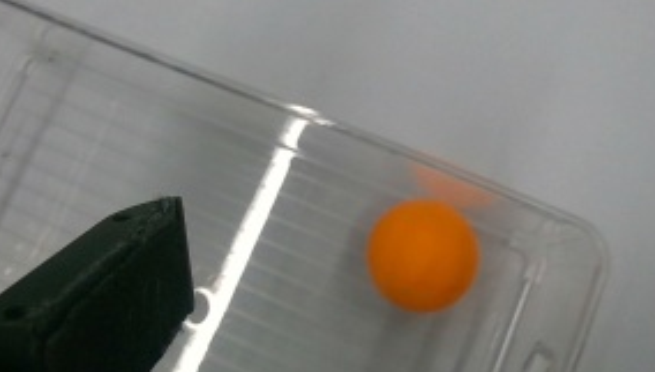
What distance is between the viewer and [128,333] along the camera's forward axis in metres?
0.073

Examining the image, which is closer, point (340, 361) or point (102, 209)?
point (340, 361)

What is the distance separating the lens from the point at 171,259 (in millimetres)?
83

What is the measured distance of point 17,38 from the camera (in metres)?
0.264

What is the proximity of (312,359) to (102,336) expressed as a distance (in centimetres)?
15.3

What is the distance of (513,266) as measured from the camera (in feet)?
0.644

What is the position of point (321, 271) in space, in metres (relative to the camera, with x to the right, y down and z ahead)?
(-0.002, 0.036, 0.213)

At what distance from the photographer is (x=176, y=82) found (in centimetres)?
24.1

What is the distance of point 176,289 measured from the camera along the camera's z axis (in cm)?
8.5

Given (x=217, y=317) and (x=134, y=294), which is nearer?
(x=134, y=294)

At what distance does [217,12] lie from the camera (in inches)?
9.57

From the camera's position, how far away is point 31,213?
9.74 inches

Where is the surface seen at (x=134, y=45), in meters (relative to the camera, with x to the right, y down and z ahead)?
(-0.090, -0.067, 0.249)

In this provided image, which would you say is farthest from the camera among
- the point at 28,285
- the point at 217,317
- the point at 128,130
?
the point at 128,130

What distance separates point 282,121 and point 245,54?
38mm

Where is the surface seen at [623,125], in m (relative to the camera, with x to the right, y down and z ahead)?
(0.124, -0.025, 0.196)

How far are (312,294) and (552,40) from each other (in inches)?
5.92

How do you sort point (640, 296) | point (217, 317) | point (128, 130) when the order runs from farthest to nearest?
point (128, 130) > point (217, 317) > point (640, 296)

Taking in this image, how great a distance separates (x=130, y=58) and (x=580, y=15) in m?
0.207

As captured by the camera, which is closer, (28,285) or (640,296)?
(28,285)

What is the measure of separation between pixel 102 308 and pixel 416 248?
0.377 feet

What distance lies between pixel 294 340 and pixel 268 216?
0.053 metres

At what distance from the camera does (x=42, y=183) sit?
0.248m
